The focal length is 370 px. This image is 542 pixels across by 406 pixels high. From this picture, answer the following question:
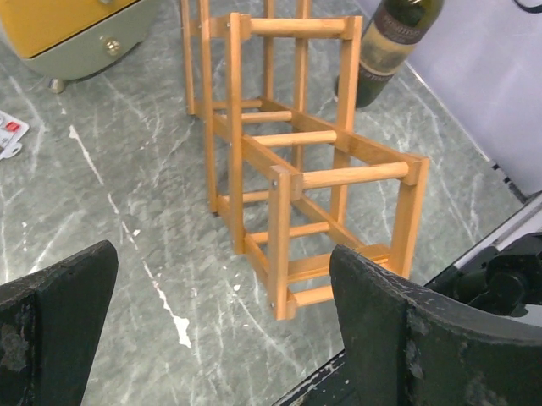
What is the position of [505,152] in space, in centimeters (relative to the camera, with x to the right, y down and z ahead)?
(42.9, -9.3, 71.0)

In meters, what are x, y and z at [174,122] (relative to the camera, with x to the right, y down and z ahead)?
(-0.140, -0.117, 0.519)

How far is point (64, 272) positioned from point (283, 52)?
0.61 meters

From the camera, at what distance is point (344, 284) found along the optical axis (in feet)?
0.44

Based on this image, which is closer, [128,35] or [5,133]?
[5,133]

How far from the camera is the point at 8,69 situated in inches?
18.49

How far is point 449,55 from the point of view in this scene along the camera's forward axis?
712 mm

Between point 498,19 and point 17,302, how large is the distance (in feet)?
2.52

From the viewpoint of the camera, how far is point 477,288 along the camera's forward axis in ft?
1.59

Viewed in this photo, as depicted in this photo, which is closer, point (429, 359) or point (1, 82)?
point (429, 359)

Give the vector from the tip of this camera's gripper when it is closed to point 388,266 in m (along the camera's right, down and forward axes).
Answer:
(0.125, 0.039, 0.192)

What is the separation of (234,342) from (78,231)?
0.748 feet

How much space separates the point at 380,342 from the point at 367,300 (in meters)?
0.01

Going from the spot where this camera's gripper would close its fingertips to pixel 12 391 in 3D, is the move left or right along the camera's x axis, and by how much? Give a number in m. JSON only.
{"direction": "left", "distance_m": 0.037}

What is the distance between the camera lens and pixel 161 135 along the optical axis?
0.50 m

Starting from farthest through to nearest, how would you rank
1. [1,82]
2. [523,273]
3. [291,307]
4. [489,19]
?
[489,19]
[1,82]
[523,273]
[291,307]

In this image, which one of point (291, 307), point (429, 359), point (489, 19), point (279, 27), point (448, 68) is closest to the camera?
point (429, 359)

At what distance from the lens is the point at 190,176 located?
0.49m

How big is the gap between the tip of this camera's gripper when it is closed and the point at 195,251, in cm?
31.8

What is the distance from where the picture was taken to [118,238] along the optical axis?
43.1 cm

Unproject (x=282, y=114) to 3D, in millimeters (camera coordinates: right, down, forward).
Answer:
(13, -112, 467)

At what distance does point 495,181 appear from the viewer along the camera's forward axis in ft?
2.19

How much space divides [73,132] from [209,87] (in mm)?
216

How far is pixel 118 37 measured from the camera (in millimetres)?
474

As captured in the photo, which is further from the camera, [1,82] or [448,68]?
[448,68]

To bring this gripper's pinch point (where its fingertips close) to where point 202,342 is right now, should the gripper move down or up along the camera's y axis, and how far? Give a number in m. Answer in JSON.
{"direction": "down", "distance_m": 0.143}

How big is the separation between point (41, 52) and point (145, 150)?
6.48 inches
